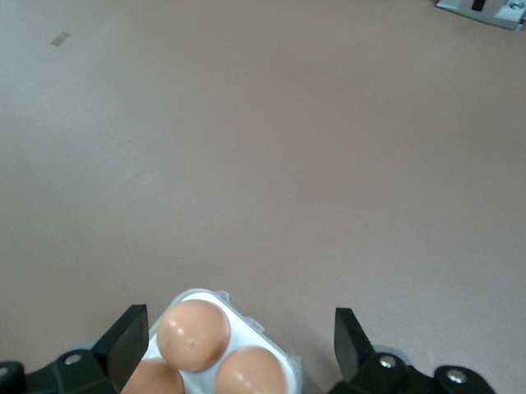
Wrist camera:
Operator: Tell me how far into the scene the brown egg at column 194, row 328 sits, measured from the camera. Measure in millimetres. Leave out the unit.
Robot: 190
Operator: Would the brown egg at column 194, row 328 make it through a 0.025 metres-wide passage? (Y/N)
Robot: N
